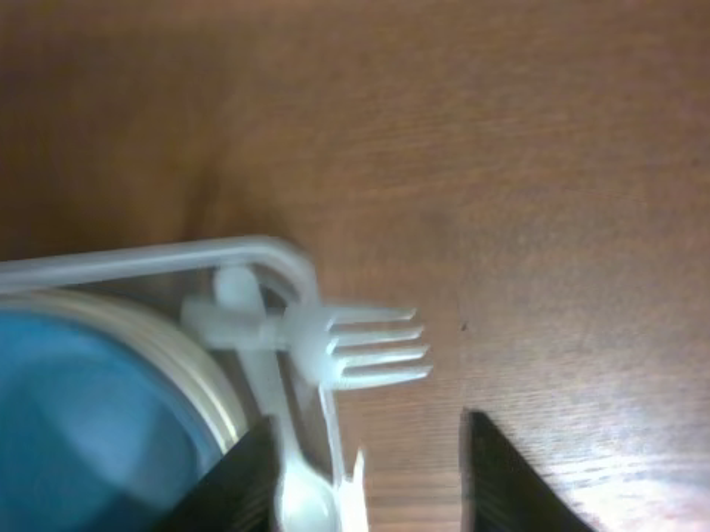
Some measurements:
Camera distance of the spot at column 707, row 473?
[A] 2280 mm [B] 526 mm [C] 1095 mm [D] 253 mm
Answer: [D] 253 mm
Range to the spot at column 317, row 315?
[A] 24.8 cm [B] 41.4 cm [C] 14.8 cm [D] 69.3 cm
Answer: [C] 14.8 cm
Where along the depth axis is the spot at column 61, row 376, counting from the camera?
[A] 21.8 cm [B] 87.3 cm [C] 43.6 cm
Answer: [A] 21.8 cm
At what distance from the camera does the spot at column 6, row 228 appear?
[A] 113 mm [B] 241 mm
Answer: [B] 241 mm
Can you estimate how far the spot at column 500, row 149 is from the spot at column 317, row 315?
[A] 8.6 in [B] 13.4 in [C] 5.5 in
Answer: [C] 5.5 in
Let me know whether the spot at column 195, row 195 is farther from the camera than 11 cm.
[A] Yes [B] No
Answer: [A] Yes
